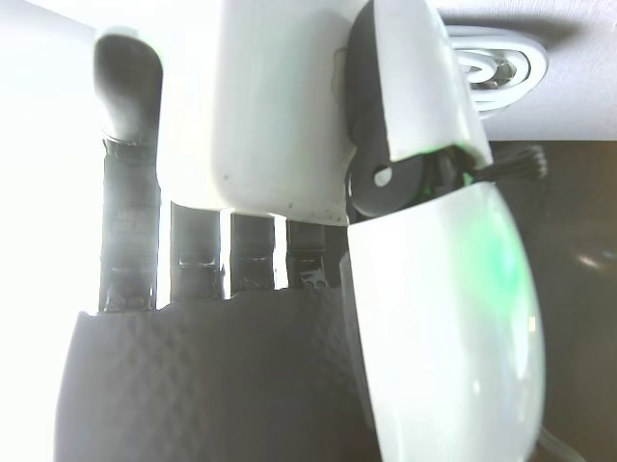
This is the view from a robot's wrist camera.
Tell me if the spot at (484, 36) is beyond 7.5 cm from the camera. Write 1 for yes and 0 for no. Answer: 1
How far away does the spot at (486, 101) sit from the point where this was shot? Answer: 20.9 cm
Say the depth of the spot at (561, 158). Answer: 50.5 cm
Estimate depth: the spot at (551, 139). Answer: 49.2 cm
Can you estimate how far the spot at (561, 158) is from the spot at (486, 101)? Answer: 42.8 cm
